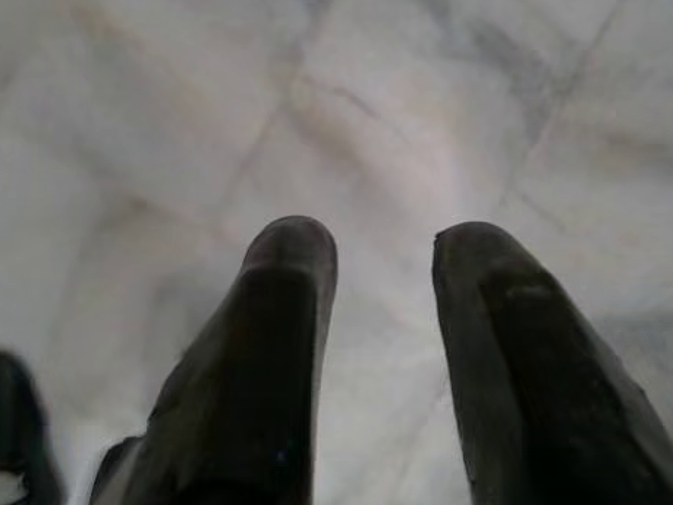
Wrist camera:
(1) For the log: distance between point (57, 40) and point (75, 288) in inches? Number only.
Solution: 11.2
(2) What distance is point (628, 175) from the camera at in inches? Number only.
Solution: 27.7
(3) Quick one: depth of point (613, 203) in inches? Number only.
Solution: 27.8
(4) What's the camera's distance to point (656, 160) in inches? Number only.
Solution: 27.8
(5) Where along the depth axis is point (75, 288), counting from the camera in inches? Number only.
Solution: 26.6
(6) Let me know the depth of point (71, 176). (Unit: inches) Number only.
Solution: 26.2
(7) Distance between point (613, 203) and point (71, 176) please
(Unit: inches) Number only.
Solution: 25.0
